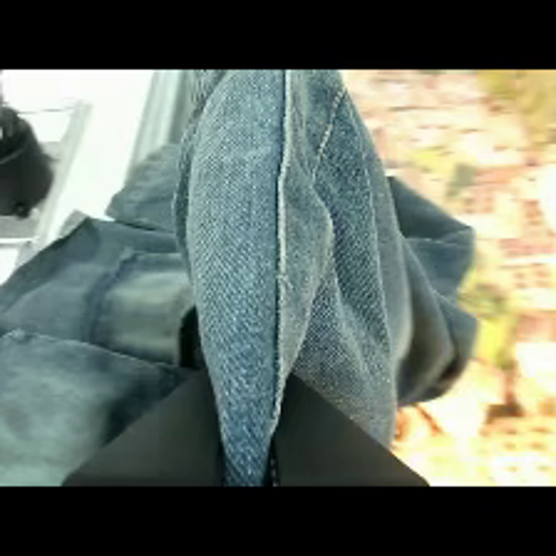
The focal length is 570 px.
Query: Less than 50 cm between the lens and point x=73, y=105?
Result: no
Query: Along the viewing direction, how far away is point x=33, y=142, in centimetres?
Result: I'd estimate 64.5 cm.
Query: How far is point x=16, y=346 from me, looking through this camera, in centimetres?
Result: I'd say 46.7 cm.
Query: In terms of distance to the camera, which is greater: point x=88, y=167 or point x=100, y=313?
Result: Point x=88, y=167 is more distant.
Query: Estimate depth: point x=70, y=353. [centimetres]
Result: That's 46.0 cm.
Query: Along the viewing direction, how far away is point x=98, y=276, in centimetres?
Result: About 55.0 cm.
